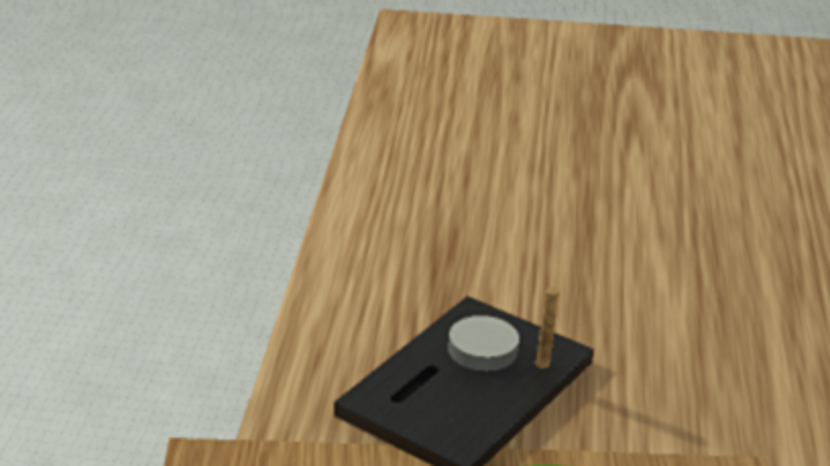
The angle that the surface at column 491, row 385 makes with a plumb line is 90°.
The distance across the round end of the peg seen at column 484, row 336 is 50 millimeters.
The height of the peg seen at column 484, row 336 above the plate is 13 millimeters.
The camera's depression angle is 32°.
